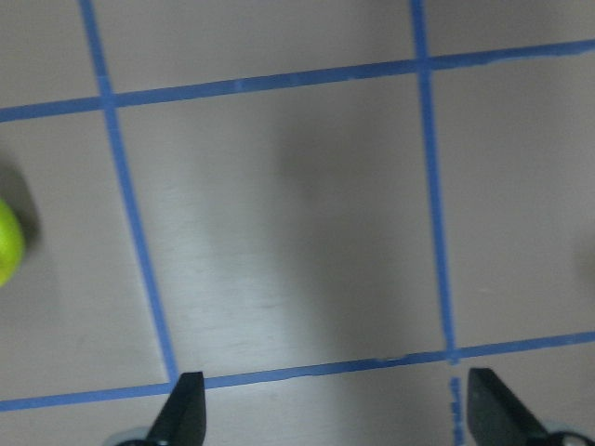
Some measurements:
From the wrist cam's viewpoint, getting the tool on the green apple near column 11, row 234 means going up.
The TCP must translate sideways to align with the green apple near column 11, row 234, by 22.0 cm left.
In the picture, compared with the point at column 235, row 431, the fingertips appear higher.
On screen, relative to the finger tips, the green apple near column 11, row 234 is higher.
